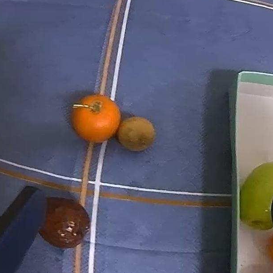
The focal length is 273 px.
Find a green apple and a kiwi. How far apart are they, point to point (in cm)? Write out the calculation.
Green apple: pixel (263, 194), depth ~ 16.5 cm
Kiwi: pixel (136, 134), depth ~ 19.3 cm
Gap in the image plane ~ 9.3 cm
Depth gap = 19.3 - 16.5 = 2.8 cm
Distance = sqrt(gap in the image plane**2 + depth gap**2) = sqrt(9.3**2 + 2.8**2) = 9.7 cm
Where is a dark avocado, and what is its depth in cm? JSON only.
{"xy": [65, 223], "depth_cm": 15.4}
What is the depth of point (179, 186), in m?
0.198
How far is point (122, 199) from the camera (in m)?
0.189
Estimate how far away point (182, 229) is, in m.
0.183
